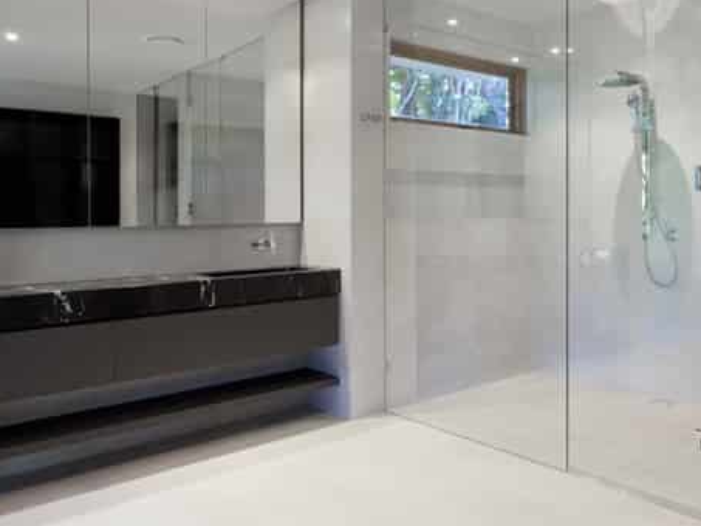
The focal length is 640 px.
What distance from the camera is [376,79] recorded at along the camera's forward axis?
151 inches

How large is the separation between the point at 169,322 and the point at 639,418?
232 cm

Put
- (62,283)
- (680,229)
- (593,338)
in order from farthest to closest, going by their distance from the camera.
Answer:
(62,283) → (593,338) → (680,229)

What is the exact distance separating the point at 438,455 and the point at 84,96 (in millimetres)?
2598

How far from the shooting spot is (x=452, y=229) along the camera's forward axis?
12.2 ft

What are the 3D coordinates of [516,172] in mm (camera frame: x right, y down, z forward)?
(898, -490, 3321)

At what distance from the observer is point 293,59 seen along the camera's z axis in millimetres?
4140

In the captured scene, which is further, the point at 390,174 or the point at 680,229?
the point at 390,174

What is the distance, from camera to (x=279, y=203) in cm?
419

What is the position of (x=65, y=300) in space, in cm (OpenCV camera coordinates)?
(-121, 16, 308)

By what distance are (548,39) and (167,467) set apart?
2.83 meters

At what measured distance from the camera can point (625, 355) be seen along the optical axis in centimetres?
292

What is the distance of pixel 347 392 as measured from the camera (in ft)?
12.9

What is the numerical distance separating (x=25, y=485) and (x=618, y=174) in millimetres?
3090

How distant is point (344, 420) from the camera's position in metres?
3.94

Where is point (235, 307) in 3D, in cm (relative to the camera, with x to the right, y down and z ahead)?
(-58, 23, 357)

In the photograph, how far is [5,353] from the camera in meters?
2.96

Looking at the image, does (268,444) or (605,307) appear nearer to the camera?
(605,307)

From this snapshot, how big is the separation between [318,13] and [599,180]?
213 cm

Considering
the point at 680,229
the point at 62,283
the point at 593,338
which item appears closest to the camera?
the point at 680,229

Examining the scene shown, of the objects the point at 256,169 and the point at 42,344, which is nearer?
the point at 42,344

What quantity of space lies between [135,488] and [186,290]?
0.93m

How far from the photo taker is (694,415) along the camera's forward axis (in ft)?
8.02
